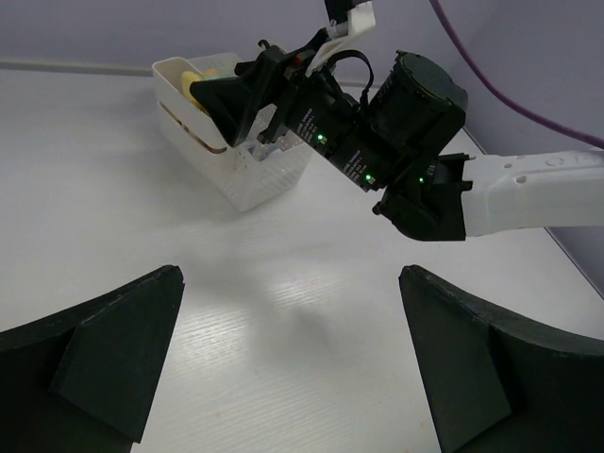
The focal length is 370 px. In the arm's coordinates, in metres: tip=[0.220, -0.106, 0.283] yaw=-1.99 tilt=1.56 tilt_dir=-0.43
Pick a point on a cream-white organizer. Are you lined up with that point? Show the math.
Cream-white organizer: at (248, 181)
Where the gripper would land if it went straight down: (205, 416)
Gap right in the image ≈ 0.006 m
Gap up in the image ≈ 0.258 m
Image right, in the arm's axes = (cos(yaw), sin(yaw)) = (cos(-1.99), sin(-1.99)) = (-0.407, -0.913)
Image up, in the arm's axes = (-sin(yaw), cos(yaw)) = (0.913, -0.407)
Move = gap right * image right + gap up * image up = 0.006 * (-0.407, -0.913) + 0.258 * (0.913, -0.407) = (0.233, -0.110) m
Target = tip + move = (0.220, -0.106) + (0.233, -0.110) = (0.453, -0.216) m
Distance to move = sqrt(0.233^2 + (-0.110)^2) = 0.258 m
Lined up (within 0.02 m)? 0.258 >= 0.02, so no
